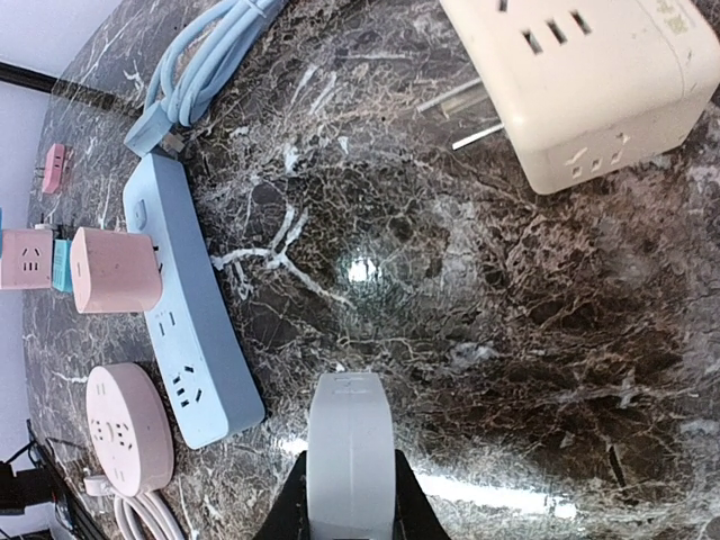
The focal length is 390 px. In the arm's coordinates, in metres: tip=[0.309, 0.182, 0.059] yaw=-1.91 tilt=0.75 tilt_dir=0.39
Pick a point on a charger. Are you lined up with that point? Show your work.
Charger: at (601, 84)
Going straight down, the gripper lands at: (422, 418)
Offset right in the picture: about 0.065 m
Offset up in the picture: about 0.086 m
Picture right, in the arm's axes = (cos(yaw), sin(yaw)) = (cos(-1.91), sin(-1.91)) = (-0.333, -0.943)
Picture up, in the arm's axes = (-sin(yaw), cos(yaw)) = (0.943, -0.333)
Move = offset right * picture right + offset up * picture up = 0.065 * (-0.333, -0.943) + 0.086 * (0.943, -0.333) = (0.059, -0.090) m
New position = tip + move = (0.309, 0.182) + (0.059, -0.090) = (0.368, 0.092) m
Distance to move = sqrt(0.059^2 + (-0.090)^2) = 0.108 m
Lined up (within 0.02 m)? 0.108 >= 0.02, so no
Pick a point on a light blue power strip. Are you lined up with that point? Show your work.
Light blue power strip: at (216, 402)
Going straight down, the gripper lands at: (422, 418)
Offset right in the picture: about -0.085 m
Offset up in the picture: about -0.001 m
Picture right, in the arm's axes = (cos(yaw), sin(yaw)) = (cos(-1.91), sin(-1.91)) = (-0.333, -0.943)
Picture up, in the arm's axes = (-sin(yaw), cos(yaw)) = (0.943, -0.333)
Move = offset right * picture right + offset up * picture up = -0.085 * (-0.333, -0.943) + (-0.001) * (0.943, -0.333) = (0.027, 0.080) m
New position = tip + move = (0.309, 0.182) + (0.027, 0.080) = (0.336, 0.262) m
Distance to move = sqrt(0.027^2 + 0.080^2) = 0.084 m
Lined up (within 0.02 m)? 0.084 >= 0.02, so no
